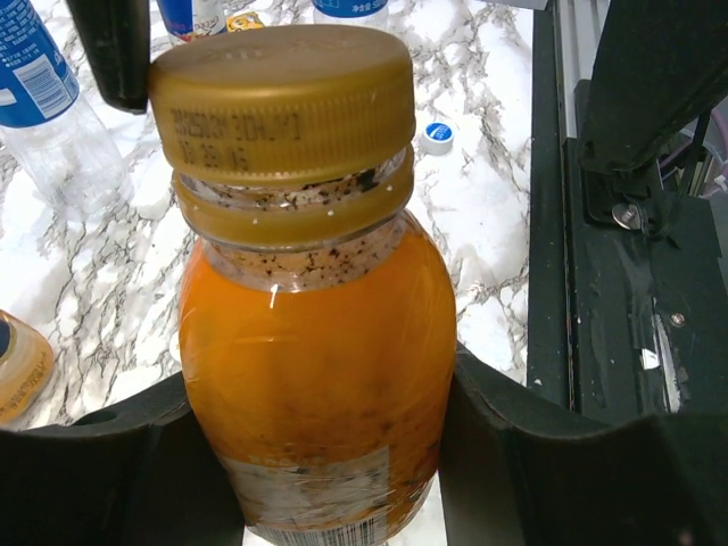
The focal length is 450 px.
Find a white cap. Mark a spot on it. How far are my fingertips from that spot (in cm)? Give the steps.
Where the fingertips would meet: pixel (348, 334), depth ~ 14.9 cm
White cap: pixel (436, 139), depth ~ 41.1 cm
Ahead = object depth - fingertip depth = 41.1 - 14.9 = 26.2 cm
Right of the fingertips ~ 7.0 cm
Down from the fingertips ~ -14.7 cm
Straight-line distance = sqrt(ahead**2 + right**2 + down**2) = sqrt(26.2**2 + 7.0**2 + (-14.7)**2) = 30.8 cm
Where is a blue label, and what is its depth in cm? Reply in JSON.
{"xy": [39, 85], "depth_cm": 26.9}
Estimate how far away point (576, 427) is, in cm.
6.6
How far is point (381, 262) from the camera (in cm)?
7.5
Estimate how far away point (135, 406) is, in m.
0.08
